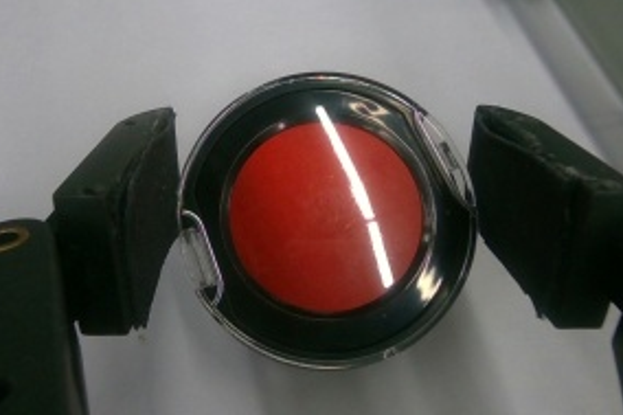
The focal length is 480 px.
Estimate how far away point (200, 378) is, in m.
0.108
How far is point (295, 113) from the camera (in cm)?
9.4
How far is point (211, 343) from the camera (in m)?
0.111
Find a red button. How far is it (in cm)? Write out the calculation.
Location: (325, 200)
Edges: (257, 148), (393, 285)
Size in the image = √((393 − 257)² + (285 − 148)²) = 193 px
True size ≈ 3.5 cm
Distance from the camera = focal length × true size / size in the image = 480 × 3.5 / 193 = 8.7 cm
